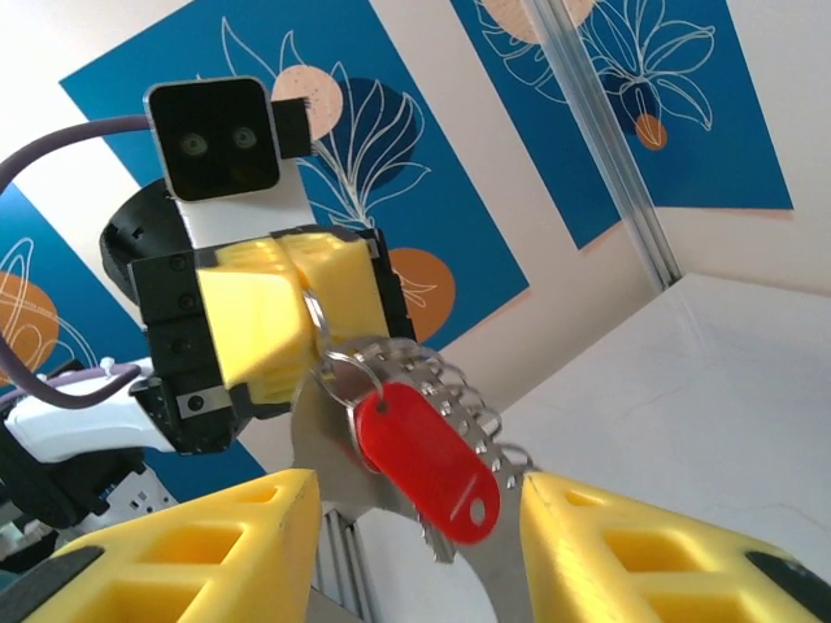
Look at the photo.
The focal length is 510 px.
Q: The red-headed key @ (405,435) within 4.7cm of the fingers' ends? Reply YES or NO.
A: YES
